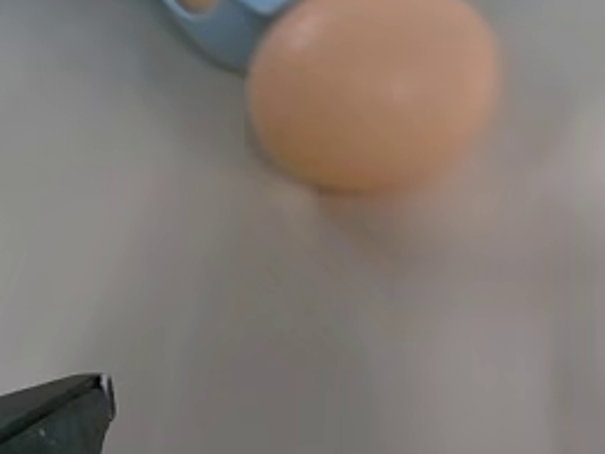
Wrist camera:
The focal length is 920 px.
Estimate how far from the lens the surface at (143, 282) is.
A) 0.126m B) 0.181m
B
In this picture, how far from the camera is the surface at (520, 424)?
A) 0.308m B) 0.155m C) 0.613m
B
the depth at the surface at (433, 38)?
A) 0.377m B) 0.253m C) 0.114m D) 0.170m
D
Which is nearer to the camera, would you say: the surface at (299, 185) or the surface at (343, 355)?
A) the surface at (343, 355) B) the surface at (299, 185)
A
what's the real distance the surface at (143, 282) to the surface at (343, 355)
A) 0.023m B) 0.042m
B
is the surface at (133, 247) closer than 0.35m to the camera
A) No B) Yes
B
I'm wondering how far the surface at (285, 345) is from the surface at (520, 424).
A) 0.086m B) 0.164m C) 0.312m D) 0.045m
D
